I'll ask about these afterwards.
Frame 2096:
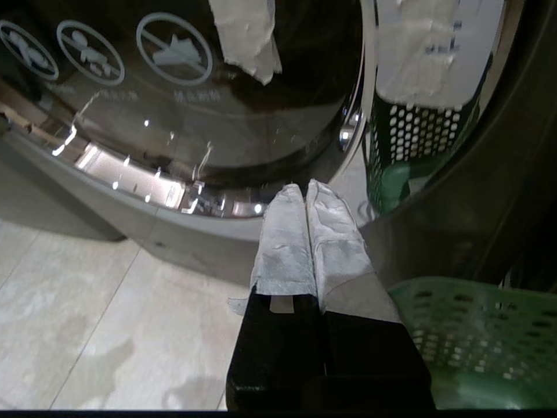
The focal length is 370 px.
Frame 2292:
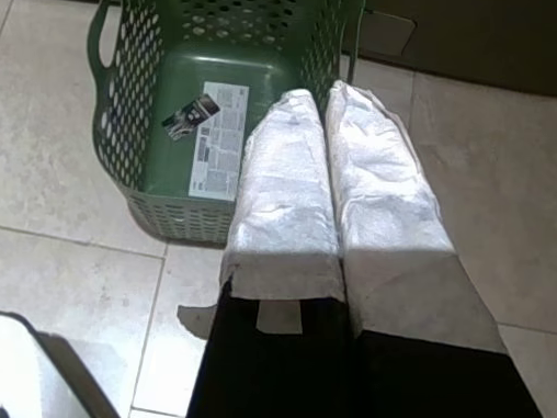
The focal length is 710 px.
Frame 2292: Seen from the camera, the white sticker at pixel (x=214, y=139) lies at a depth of 43.7 inches.
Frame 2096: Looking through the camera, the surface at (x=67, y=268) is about 36.7 inches away.
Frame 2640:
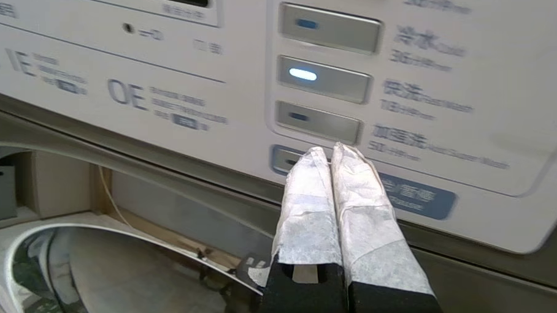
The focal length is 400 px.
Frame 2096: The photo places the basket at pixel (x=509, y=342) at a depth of 18.0 inches.
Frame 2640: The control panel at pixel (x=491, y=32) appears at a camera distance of 3.8 inches.
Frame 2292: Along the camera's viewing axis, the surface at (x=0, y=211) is 40.9 inches out.
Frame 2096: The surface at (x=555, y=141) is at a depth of 9.5 inches.
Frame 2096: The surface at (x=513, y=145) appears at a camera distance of 9.7 inches.
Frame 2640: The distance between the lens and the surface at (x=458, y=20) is 3.9 inches.
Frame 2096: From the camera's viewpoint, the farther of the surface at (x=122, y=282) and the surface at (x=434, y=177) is the surface at (x=122, y=282).
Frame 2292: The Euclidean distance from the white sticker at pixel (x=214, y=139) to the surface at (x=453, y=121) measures 15.5 inches.
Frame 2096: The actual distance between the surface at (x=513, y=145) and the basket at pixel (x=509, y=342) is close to 12.6 inches.
